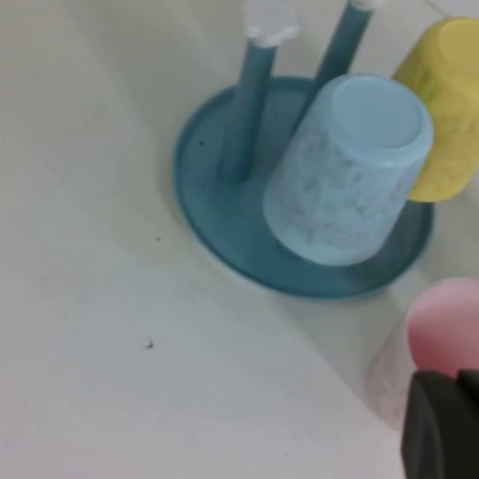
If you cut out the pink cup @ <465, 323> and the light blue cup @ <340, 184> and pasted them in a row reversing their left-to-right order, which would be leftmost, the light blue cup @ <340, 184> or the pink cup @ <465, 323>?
the pink cup
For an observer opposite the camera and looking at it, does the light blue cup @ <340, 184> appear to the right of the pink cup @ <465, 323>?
yes
